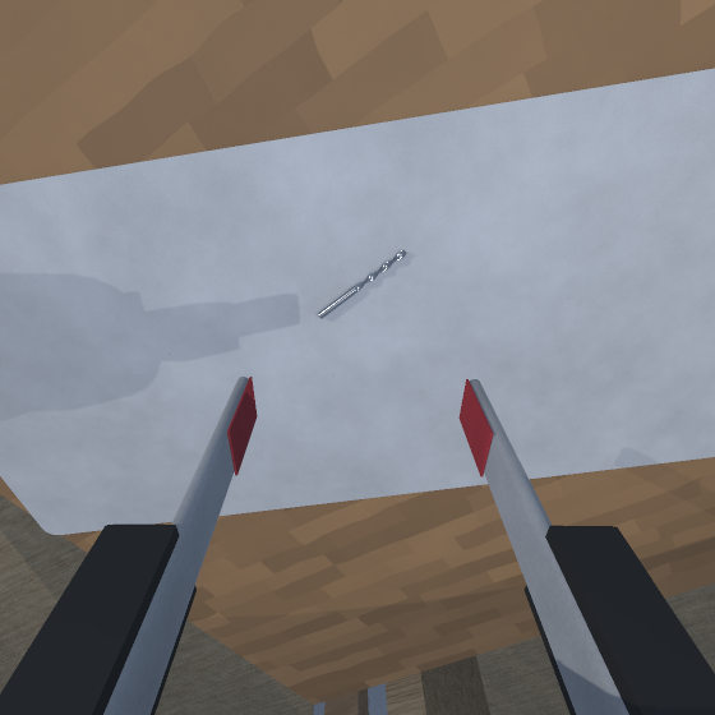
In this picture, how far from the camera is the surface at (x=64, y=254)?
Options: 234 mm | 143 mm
234 mm
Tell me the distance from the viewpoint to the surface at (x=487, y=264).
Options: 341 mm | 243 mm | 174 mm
243 mm
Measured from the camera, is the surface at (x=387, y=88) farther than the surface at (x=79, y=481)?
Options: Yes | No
No
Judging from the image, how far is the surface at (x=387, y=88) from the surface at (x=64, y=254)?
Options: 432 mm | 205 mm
205 mm
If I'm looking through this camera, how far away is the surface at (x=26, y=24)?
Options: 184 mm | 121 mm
184 mm
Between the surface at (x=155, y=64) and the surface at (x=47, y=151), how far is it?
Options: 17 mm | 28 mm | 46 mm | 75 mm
75 mm
